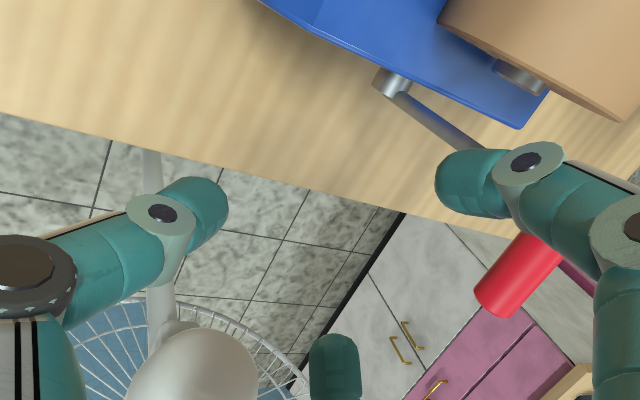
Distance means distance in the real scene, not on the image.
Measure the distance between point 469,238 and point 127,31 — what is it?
1391mm

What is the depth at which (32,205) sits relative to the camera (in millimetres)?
1232

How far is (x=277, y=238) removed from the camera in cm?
162.5

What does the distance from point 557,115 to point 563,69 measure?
31.1 centimetres

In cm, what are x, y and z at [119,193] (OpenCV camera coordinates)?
(-61.1, -2.0, 130.2)

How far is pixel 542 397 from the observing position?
42.24 inches

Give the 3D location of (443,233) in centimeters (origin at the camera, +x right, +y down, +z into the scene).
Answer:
(43.0, 11.7, 148.6)

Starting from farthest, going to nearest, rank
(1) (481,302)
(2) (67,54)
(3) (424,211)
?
(3) (424,211)
(2) (67,54)
(1) (481,302)

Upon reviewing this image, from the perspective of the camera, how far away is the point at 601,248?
69 millimetres

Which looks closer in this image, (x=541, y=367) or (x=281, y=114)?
(x=281, y=114)

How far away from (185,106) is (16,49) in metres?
0.11

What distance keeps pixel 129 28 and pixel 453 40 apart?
206 millimetres

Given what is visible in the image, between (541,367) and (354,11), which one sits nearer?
(354,11)

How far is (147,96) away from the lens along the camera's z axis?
1.012ft

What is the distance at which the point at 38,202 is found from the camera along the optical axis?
1.23 meters

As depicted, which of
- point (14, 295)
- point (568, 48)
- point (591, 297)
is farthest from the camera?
point (591, 297)

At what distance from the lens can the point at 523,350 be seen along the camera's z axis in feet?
3.83

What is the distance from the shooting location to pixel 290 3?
0.22m

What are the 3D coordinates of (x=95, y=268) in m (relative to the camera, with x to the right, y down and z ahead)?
(-0.041, 0.013, 0.079)

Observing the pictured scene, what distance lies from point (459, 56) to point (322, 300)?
5.773ft

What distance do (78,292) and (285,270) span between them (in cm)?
168.9

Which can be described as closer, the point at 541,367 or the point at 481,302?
the point at 481,302

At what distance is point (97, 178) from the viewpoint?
4.105 feet
